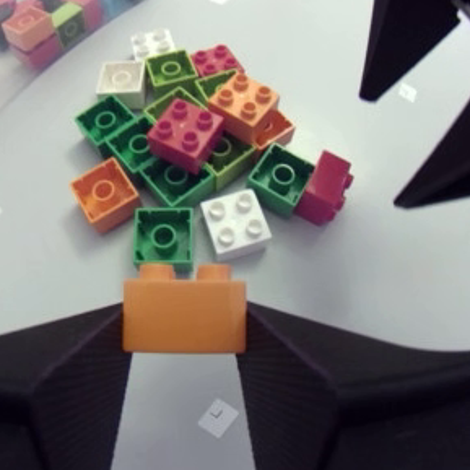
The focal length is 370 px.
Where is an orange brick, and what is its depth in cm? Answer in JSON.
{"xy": [186, 308], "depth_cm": 9.3}
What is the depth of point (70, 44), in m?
0.290
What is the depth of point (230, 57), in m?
0.248
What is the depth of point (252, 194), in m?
0.207
